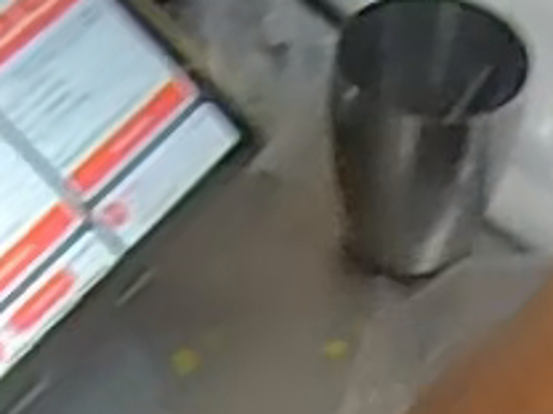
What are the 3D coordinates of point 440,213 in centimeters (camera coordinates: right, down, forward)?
(6.6, 0.3, 64.2)

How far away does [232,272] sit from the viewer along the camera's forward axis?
0.67 m

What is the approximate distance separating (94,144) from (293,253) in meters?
0.12

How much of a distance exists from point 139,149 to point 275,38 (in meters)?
0.14

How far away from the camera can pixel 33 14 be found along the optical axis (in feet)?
2.00

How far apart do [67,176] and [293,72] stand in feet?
0.57

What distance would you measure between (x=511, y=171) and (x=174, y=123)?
0.16 meters

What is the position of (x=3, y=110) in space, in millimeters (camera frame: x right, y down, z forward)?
(-105, -38, 588)

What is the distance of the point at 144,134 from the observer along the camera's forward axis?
2.011 feet

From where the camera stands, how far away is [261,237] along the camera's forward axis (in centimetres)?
67.8

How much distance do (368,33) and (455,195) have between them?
74 millimetres

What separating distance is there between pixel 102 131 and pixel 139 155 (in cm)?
1.8

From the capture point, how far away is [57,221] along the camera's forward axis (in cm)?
58.4

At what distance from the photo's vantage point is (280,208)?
2.252 feet

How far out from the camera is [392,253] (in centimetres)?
66.7

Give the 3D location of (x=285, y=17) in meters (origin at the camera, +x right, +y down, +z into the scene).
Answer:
(0.004, -0.090, 0.736)

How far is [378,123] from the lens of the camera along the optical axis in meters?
0.64

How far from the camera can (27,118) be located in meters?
0.59
